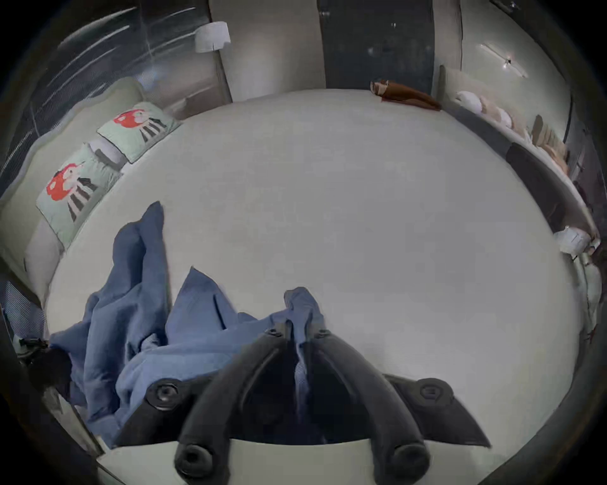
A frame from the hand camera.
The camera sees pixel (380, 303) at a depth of 13.1 centimeters.
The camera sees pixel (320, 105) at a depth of 48.6 centimeters.
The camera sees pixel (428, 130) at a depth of 33.5 centimeters.
